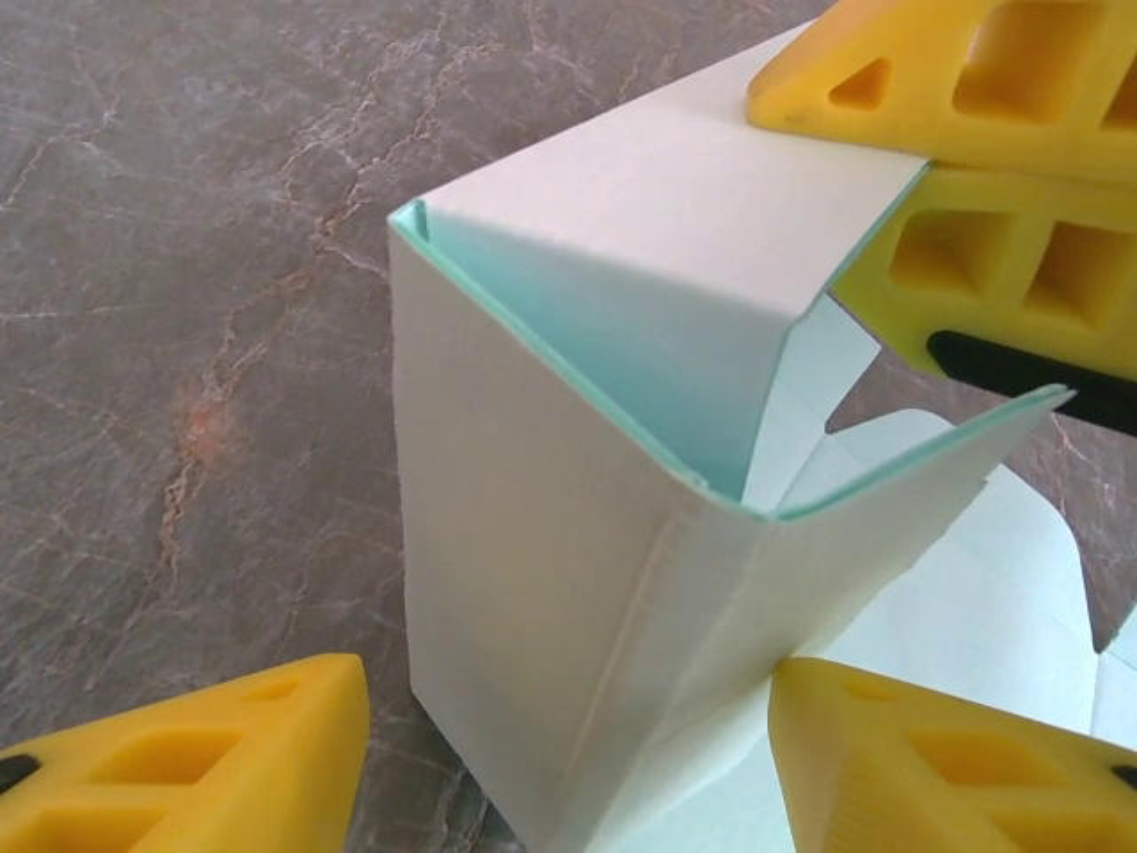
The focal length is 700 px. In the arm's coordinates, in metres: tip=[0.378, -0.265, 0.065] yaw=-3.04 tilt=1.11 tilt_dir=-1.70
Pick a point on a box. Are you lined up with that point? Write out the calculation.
Box: at (551, 534)
Spot straight below the gripper: (568, 686)
Error right in the image ≈ -0.016 m
Error up in the image ≈ 0.005 m
Image right, in the arm's axes = (cos(yaw), sin(yaw)) = (cos(-3.04), sin(-3.04)) = (-0.995, -0.101)
Image up, in the arm's axes = (-sin(yaw), cos(yaw)) = (0.101, -0.995)
Move = error right × image right + error up × image up = -0.016 × (-0.995, -0.101) + 0.005 × (0.101, -0.995) = (0.016, -0.003) m
Goal = tip + move = (0.378, -0.265) + (0.016, -0.003) = (0.394, -0.268) m
Length of the move = √(0.016² + (-0.003)²) = 0.016 m
Lined up (within 0.02 m)? 0.016 < 0.02, so yes
